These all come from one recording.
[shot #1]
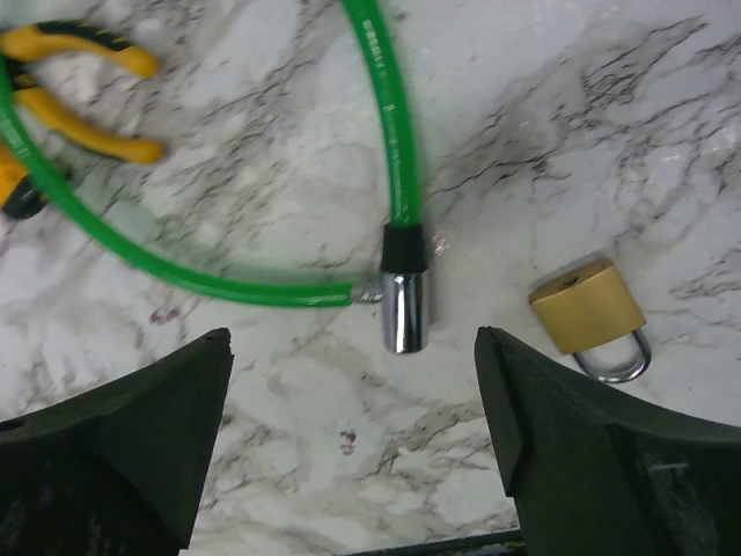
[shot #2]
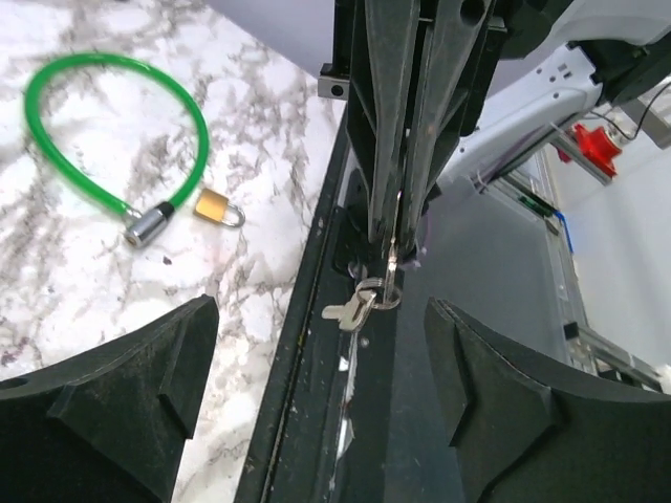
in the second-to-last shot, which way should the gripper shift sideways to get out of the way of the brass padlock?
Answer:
left
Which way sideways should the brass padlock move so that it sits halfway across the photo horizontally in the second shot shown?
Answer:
right
